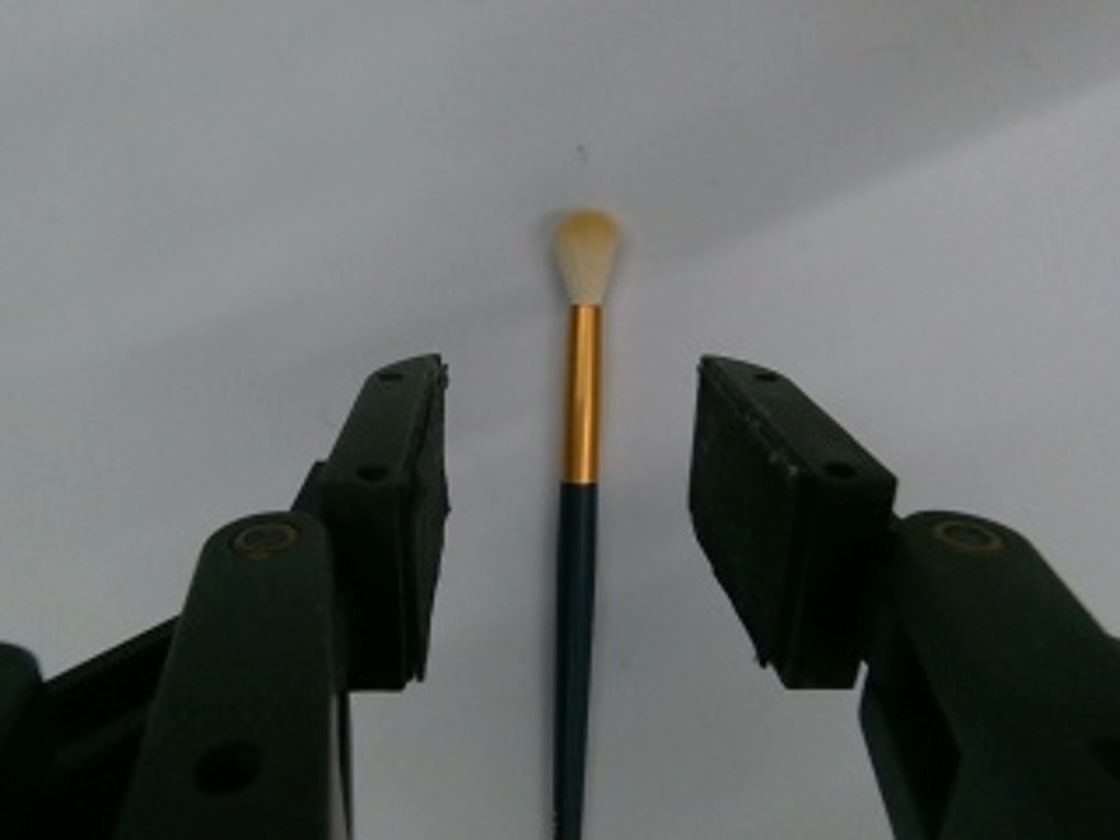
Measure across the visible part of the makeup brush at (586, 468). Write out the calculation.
Real span ≈ 11.2 cm
Edges: (586, 211), (586, 754)
Apparent span = 754 - 211 = 543 px
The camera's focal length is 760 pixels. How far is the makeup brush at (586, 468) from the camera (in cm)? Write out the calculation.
Depth = focal length · real span / apparent span = 760 · 11.2 / 543 = 15.7 cm
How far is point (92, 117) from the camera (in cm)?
14.7
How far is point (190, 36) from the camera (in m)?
0.146
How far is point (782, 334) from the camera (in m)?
0.151
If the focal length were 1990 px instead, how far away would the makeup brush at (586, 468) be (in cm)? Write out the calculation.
Depth = focal length · real span / apparent span = 1990 · 11.2 / 543 = 41.0 cm
